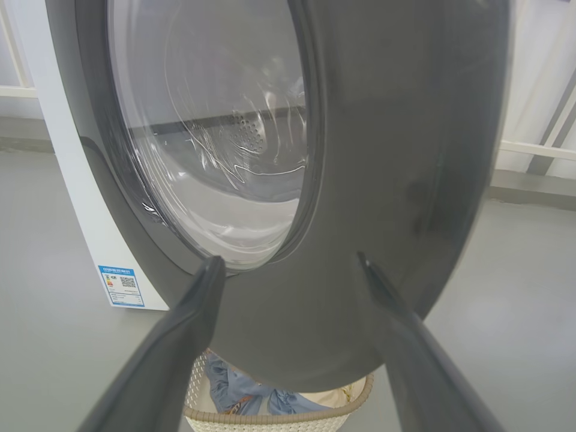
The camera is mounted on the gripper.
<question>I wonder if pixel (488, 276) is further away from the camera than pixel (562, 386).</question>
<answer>Yes</answer>
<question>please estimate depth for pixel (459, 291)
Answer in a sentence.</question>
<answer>Looking through the camera, pixel (459, 291) is about 77.0 cm away.</answer>
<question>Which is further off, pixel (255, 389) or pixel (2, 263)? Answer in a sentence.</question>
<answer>Comparing how far pixel (255, 389) and pixel (2, 263) are from the camera, the farther is pixel (2, 263).</answer>
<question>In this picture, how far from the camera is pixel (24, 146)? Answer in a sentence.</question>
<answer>The distance between the lens and pixel (24, 146) is 124.6 cm.</answer>
